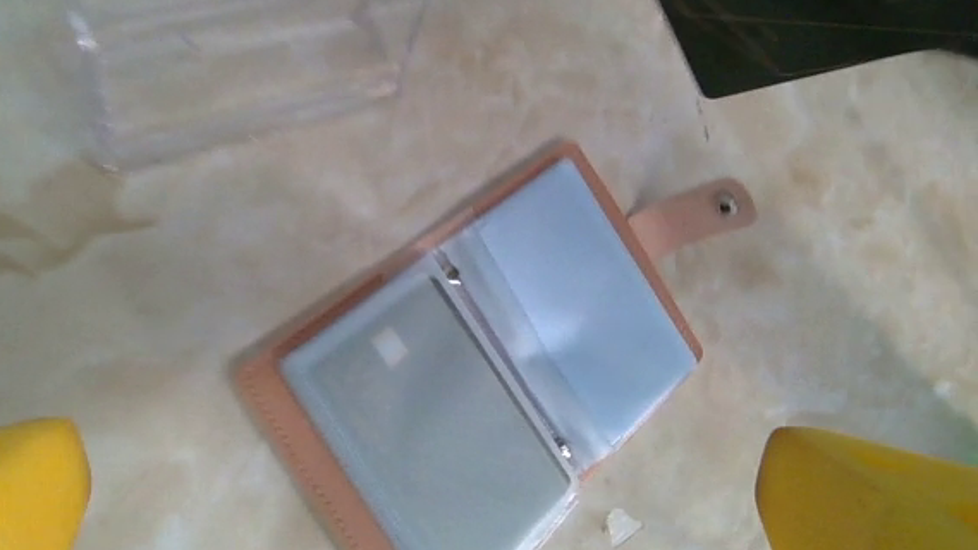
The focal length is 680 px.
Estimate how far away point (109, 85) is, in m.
0.205
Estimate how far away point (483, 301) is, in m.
0.233
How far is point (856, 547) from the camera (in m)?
0.075
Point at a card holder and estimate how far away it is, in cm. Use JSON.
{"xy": [440, 404], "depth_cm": 21.5}
